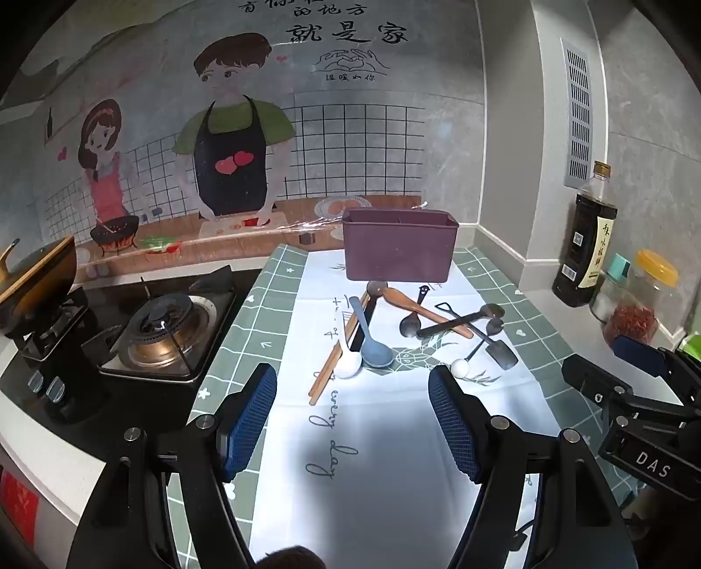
The purple utensil holder measures 180 millimetres across.
Seen from the camera, of the pan at [127, 226] and the wooden spoon at [393, 295] the further one is the pan.
Going straight from the white spoon at [349, 364] to the blue spoon at [376, 354] covers 33 millimetres.
Between the purple utensil holder and the blue spoon at [376, 354], the object deeper in the scene is the purple utensil holder.
